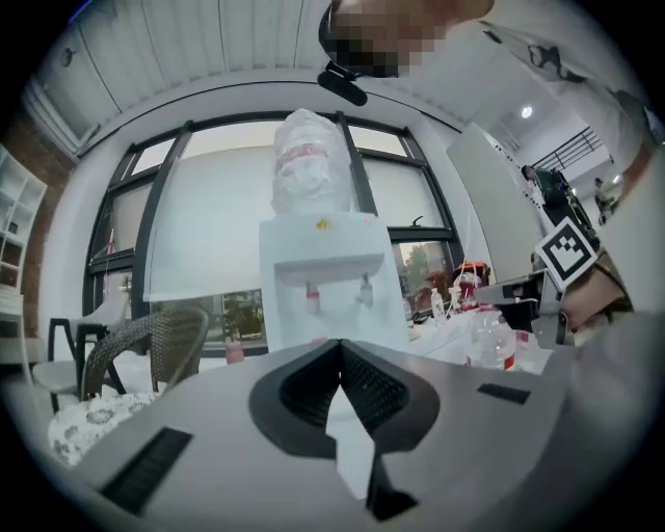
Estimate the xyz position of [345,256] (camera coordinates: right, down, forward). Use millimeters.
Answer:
(17, -22, 330)

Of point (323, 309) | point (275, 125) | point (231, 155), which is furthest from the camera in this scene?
point (275, 125)

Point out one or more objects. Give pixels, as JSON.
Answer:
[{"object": "water dispenser", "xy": [324, 273]}, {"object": "windows", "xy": [207, 224]}]

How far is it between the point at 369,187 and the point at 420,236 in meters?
0.589

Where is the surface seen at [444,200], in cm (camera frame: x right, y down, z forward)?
(105.1, -65.8, 131.1)

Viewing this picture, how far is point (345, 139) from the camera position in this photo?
45.87 inches

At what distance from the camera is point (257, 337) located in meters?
0.824

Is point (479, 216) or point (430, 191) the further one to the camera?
point (430, 191)

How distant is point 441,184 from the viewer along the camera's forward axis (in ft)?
4.312

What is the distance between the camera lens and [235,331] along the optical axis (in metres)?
0.816

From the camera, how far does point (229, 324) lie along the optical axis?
82.3 centimetres

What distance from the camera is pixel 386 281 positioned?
1.168ft

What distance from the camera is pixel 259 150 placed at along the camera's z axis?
1.036 metres

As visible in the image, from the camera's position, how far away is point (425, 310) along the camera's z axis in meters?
0.981

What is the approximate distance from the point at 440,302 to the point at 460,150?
1387 millimetres

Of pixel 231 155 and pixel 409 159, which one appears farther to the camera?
pixel 409 159

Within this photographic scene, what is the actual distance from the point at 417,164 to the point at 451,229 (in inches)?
29.76

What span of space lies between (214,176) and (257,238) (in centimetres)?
65.4
